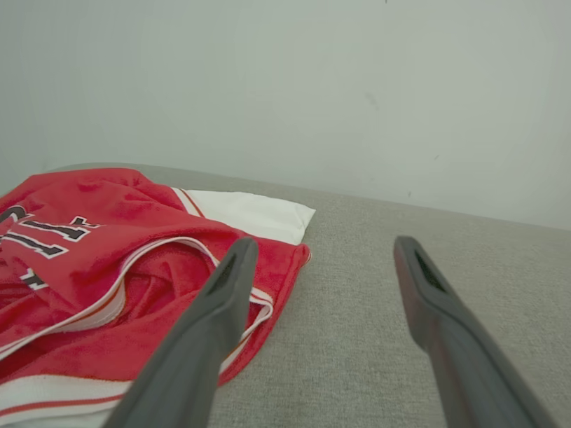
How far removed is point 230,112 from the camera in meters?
0.639

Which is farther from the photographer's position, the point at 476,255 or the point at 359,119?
the point at 359,119

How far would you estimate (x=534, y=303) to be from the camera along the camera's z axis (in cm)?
27.4

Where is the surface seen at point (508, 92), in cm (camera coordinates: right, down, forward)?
(41.9, -22.7, 60.1)

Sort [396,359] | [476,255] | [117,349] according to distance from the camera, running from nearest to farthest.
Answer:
[117,349] → [396,359] → [476,255]

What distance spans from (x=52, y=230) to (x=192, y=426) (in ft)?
0.657

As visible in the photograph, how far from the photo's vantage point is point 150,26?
1.868 feet

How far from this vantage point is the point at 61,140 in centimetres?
67.7

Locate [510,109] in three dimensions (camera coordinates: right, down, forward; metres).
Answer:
(0.431, -0.200, 0.616)

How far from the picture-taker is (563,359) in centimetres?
22.6

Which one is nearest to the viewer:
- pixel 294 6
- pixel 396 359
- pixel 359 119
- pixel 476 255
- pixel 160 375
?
pixel 160 375

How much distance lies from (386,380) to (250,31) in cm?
55.6

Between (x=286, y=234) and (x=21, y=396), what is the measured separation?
0.190m

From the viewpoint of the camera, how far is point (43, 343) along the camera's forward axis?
6.64 inches

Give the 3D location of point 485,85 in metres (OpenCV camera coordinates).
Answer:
(0.368, -0.238, 0.596)

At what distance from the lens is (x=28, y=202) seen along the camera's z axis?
290mm

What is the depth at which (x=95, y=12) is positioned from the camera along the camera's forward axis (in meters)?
0.562

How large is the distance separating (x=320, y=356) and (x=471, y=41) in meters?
0.601

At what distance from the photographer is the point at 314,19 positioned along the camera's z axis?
1.817 ft

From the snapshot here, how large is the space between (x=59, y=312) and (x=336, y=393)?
0.150m

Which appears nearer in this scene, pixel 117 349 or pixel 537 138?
pixel 117 349

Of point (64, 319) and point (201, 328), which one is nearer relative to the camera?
point (201, 328)

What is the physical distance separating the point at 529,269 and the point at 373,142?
0.397 meters
